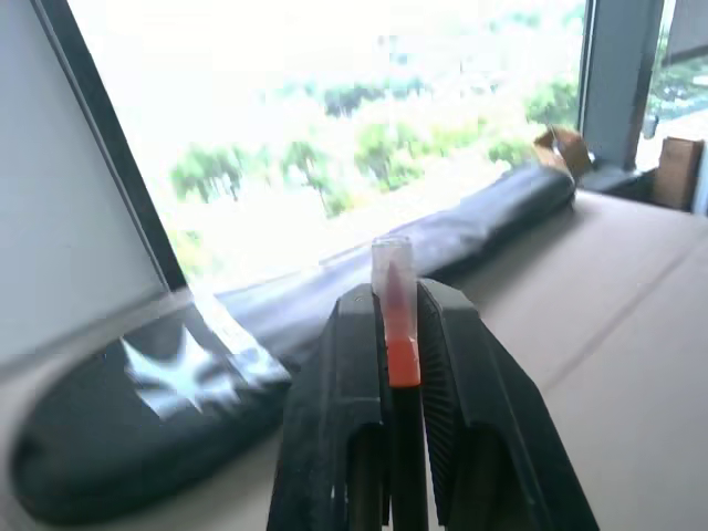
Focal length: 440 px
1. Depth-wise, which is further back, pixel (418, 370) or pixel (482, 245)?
Pixel (482, 245)
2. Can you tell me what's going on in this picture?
A black gripper holds a slim object with a clear and orange-red end above a pale surface, with a long dark padded item lying beside a bright window.
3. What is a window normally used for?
Letting in light and seeing outside
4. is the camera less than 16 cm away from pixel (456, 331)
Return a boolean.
True
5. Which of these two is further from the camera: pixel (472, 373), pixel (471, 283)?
Pixel (471, 283)
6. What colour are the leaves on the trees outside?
Green
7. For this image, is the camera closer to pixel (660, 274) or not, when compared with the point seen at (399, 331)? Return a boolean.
False
